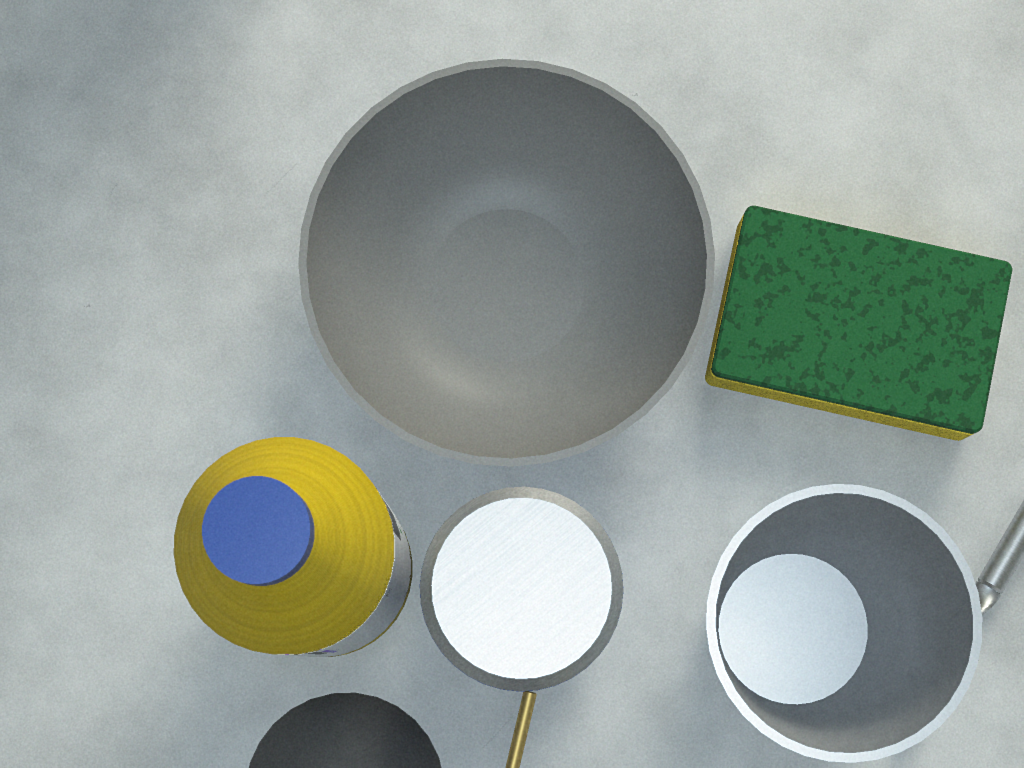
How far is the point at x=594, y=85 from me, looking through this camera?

27.4 inches.

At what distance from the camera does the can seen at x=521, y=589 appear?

Its depth is about 23.5 inches.

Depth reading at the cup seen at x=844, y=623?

About 28.1 inches from the camera.

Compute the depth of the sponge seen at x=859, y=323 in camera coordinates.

The depth is 27.8 inches.

